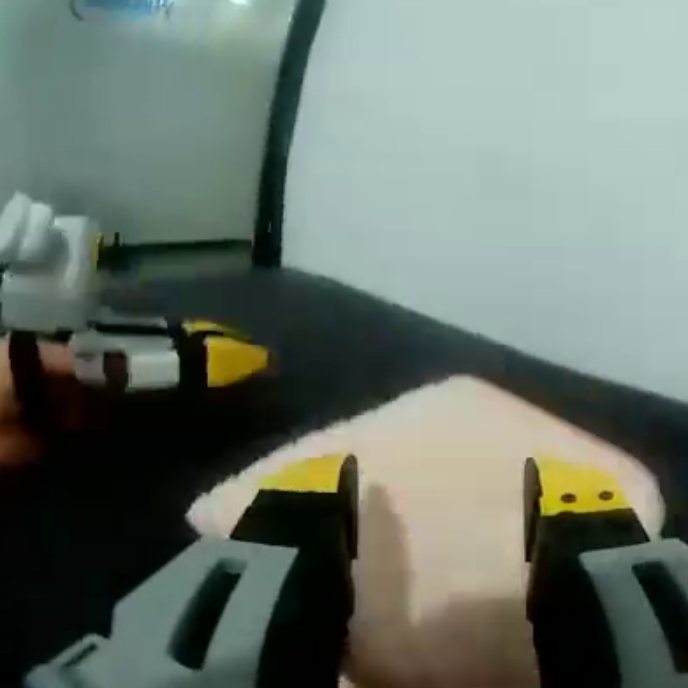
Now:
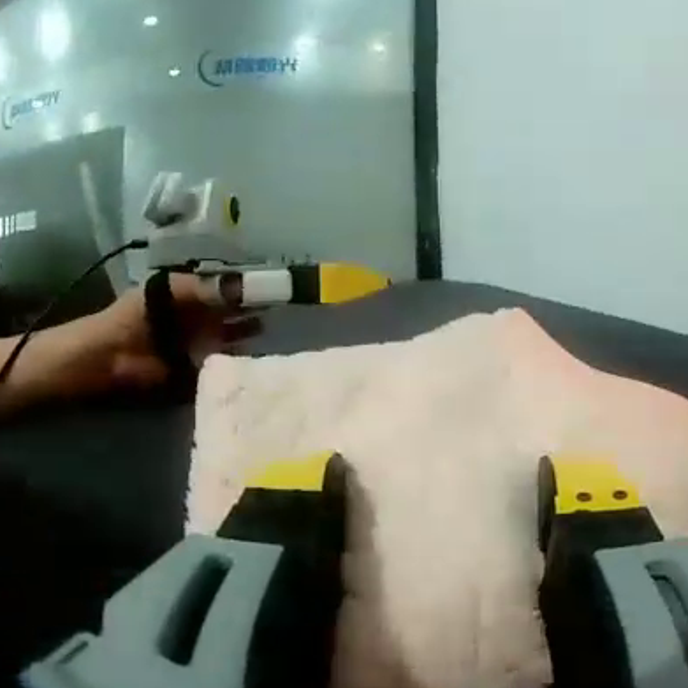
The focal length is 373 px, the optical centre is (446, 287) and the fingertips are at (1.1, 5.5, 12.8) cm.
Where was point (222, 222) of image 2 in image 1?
[90, 272]
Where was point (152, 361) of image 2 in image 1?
[22, 438]
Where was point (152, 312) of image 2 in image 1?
[19, 389]
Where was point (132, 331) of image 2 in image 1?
out of view
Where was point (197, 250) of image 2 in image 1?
[67, 314]
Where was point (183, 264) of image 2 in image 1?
[53, 332]
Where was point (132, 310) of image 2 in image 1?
out of view
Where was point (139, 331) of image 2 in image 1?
[7, 408]
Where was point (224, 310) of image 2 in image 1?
[107, 390]
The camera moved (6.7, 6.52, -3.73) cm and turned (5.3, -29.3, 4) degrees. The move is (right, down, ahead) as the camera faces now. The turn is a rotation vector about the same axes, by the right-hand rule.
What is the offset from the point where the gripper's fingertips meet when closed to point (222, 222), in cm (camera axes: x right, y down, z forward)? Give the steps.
In image 1: (90, 272)
Lens distortion: too large to triangulate
Depth ≈ 23.5 cm
Right of the camera ≈ -16.5 cm
Down from the camera ≈ -4.8 cm
Offset = (right, down, depth) - fingertips = (-16.5, -4.8, 23.5) - (1.1, 5.5, 12.8) = (-17.6, -10.3, 10.7) cm
Between the fingers? no
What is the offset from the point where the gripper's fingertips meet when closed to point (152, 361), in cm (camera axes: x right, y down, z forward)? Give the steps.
In image 1: (22, 438)
Lens distortion: too large to triangulate
Depth ≈ 22.0 cm
Right of the camera ≈ -23.1 cm
Down from the camera ≈ 5.8 cm
Offset = (right, down, depth) - fingertips = (-23.1, 5.8, 22.0) - (1.1, 5.5, 12.8) = (-24.2, 0.3, 9.2) cm
Between the fingers? no
